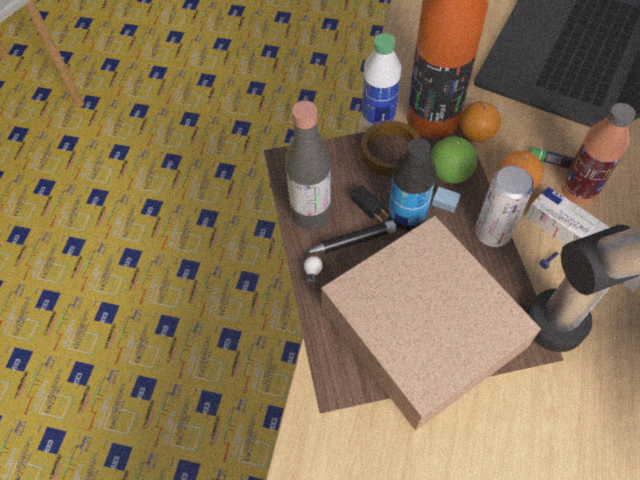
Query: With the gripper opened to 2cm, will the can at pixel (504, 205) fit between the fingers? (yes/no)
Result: No.
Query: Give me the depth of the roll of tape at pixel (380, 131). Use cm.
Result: Roughly 104.5cm.
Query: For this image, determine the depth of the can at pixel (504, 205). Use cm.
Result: Roughly 85.1cm.
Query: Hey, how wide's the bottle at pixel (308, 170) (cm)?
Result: Roughly 5.7cm.
